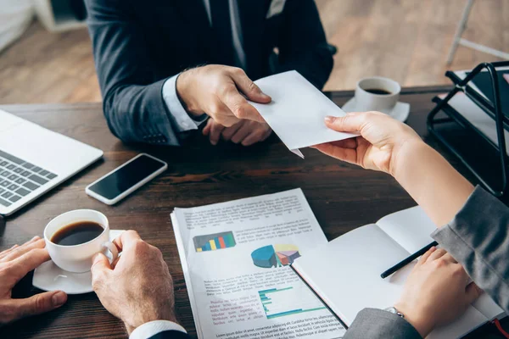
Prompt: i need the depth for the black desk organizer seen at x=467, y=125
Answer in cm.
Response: 116.6 cm

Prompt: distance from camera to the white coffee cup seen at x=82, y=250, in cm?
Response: 90.9 cm

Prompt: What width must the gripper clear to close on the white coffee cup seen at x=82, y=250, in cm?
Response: 8.3 cm

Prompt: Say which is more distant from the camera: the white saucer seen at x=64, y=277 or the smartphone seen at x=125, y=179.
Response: The smartphone

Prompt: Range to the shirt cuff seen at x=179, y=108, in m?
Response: 1.141 m

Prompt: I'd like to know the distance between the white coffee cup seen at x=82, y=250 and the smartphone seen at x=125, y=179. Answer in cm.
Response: 21.3 cm

